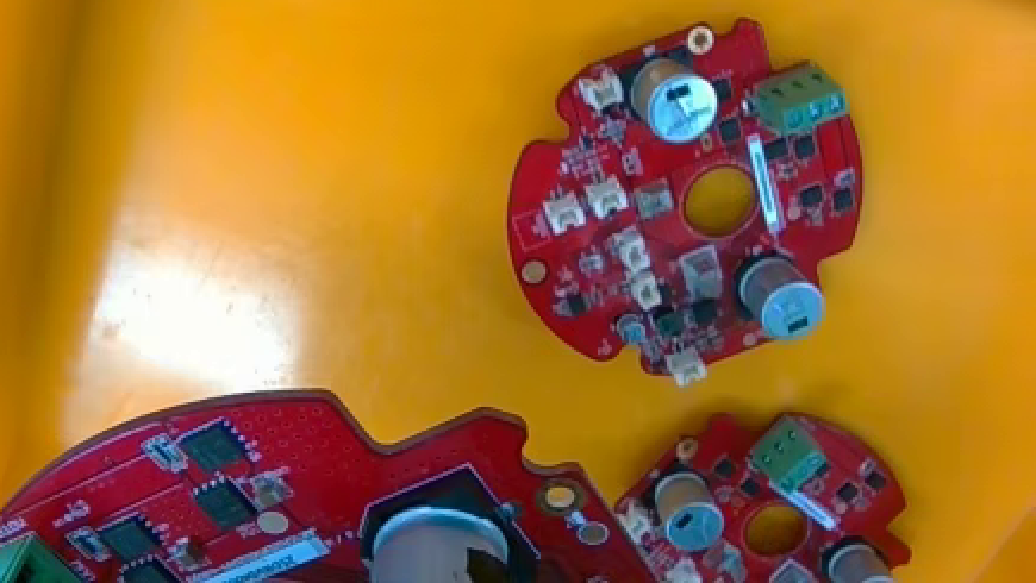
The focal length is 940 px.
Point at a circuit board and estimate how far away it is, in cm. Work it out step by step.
Position in the image: (606, 236)
Endpoints: (560, 334), (793, 66)
Size in pixels = sqrt((793 - 560)^2 + (334 - 66)^2) = 355 px
Actual size: about 8.8 cm
Distance = focal length * actual size / size in pixels = 940 * 8.8 / 355 = 23.3 cm
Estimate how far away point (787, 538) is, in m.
0.28
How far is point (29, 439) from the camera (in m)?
0.28
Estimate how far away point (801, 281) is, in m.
0.23
